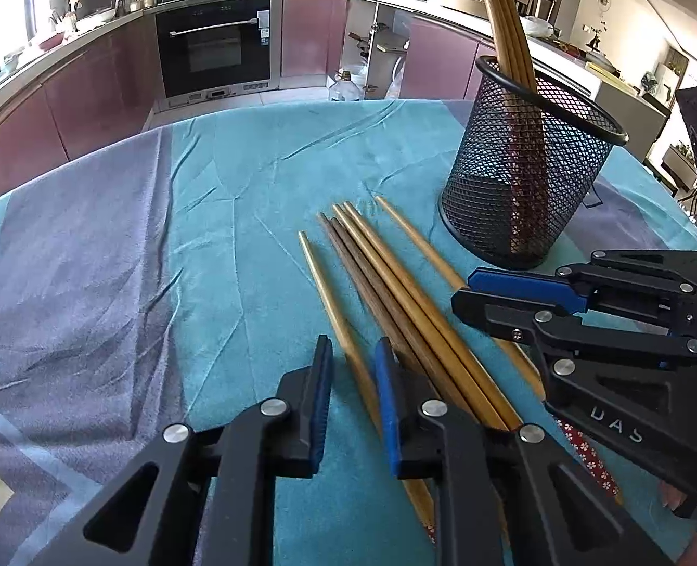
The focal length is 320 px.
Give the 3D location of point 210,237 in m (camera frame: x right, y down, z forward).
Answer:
(-0.073, -0.024, 0.158)

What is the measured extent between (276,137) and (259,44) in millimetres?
2087

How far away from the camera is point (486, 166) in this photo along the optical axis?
5.57 inches

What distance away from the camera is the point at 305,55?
1791 millimetres

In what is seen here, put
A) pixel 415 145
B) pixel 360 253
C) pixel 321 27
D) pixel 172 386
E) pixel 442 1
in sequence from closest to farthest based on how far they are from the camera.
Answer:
pixel 172 386 < pixel 360 253 < pixel 415 145 < pixel 442 1 < pixel 321 27

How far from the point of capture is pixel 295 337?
0.431 feet

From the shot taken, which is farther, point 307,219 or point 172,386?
point 307,219

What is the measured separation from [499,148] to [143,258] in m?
0.187

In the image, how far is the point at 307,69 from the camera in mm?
1889

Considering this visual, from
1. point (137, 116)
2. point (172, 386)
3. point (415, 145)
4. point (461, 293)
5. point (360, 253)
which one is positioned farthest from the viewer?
point (137, 116)

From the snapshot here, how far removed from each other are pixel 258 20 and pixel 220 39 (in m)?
0.273

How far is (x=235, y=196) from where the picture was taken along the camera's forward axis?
0.580 feet

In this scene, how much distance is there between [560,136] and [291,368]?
0.149m

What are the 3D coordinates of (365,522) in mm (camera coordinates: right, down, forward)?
(6, 85, 90)

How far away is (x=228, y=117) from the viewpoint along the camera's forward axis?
21.9 cm

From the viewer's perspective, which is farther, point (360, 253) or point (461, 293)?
point (360, 253)

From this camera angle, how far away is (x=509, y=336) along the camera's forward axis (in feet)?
0.378

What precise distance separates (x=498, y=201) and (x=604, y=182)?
0.243 m

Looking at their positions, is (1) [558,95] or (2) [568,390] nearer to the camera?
(2) [568,390]

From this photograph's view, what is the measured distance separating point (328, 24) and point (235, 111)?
2.123m

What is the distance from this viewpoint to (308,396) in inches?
3.40

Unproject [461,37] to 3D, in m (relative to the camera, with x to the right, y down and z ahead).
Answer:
(0.357, -0.770, 0.744)

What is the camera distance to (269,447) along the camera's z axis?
0.223 feet
